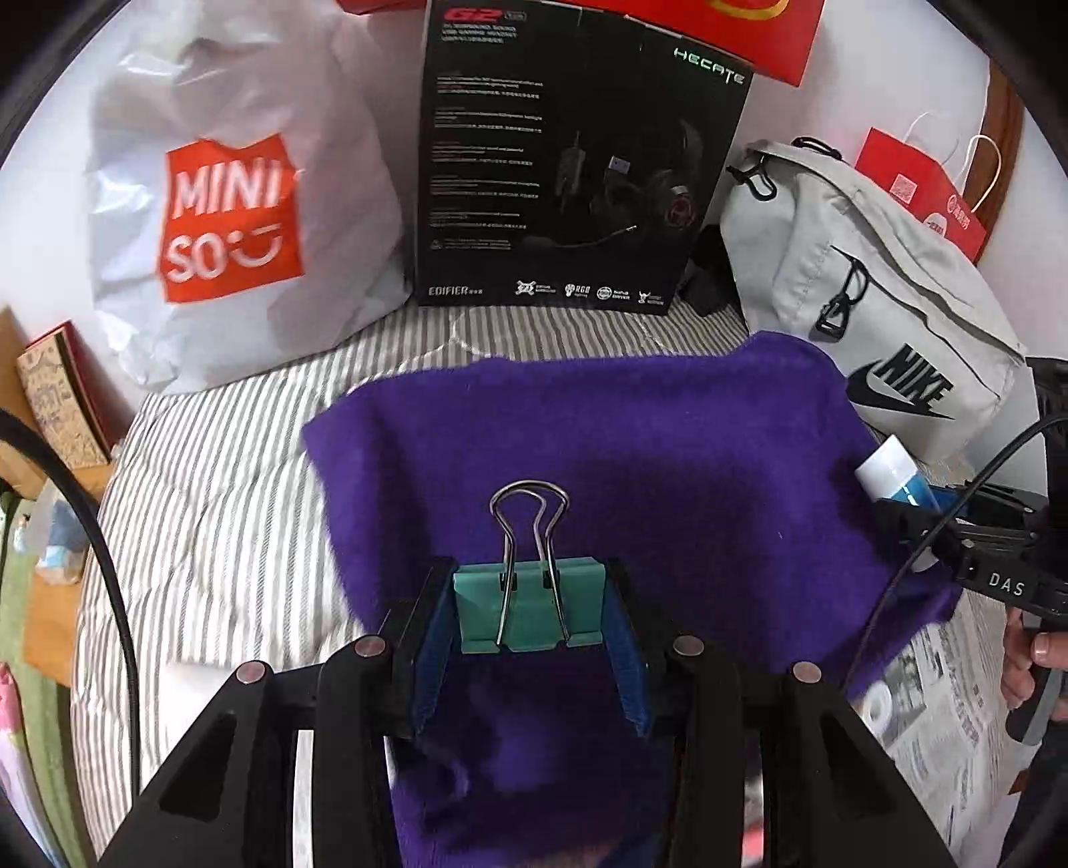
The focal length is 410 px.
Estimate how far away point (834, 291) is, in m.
0.224
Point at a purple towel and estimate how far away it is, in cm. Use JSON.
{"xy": [709, 474], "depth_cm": 22.1}
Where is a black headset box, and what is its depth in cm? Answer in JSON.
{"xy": [576, 133], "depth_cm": 19.1}
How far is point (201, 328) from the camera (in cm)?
17.0
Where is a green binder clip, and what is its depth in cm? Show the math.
Position in the image: (539, 604)
Endpoints: (456, 572), (595, 559)
Apparent span = sqrt((595 - 456)**2 + (572 - 559)**2) = 140 px
True span ~ 3.8 cm
Distance = focal length * true span / apparent span = 410 * 3.8 / 140 = 11.1 cm
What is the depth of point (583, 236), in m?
0.257
